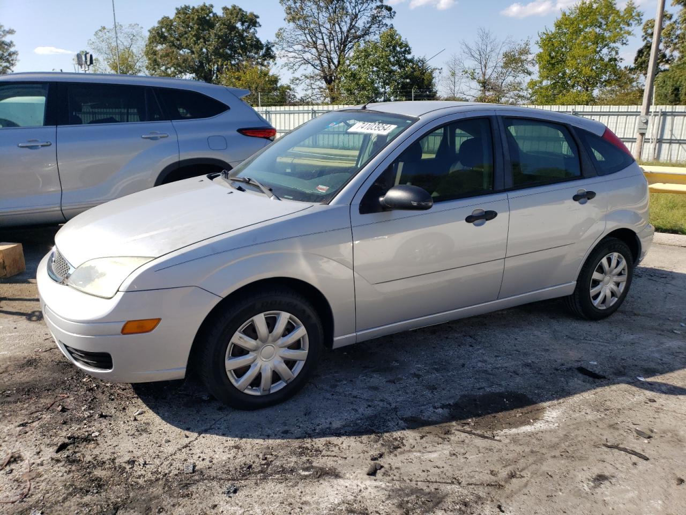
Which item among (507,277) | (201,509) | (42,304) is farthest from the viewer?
(507,277)

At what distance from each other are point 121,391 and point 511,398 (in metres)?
2.39

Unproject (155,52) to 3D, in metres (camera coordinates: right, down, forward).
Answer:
(-18.89, -20.56, 58.97)

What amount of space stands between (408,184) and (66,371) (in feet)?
8.20

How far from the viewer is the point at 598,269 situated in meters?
4.84

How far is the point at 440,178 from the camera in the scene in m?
3.93

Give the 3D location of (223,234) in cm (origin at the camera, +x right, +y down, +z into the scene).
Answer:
(-65, -13, 318)

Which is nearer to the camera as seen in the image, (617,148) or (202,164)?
(617,148)

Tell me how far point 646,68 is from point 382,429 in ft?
185

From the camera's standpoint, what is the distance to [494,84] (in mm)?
36375

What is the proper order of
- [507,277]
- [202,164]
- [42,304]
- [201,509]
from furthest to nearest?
[202,164]
[507,277]
[42,304]
[201,509]

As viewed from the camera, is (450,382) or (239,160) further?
(239,160)

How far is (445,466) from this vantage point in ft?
9.56

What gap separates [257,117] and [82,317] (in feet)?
14.8

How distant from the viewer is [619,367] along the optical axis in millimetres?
4133

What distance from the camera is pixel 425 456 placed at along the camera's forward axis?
2998mm

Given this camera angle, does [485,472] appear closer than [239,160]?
Yes

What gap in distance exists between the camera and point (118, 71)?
144 feet

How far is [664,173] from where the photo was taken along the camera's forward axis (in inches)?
323

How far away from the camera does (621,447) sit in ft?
10.3

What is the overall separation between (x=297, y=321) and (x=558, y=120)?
2764mm

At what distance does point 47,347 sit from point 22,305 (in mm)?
1087

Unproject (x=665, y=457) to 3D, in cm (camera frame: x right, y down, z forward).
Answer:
(168, 104, 305)
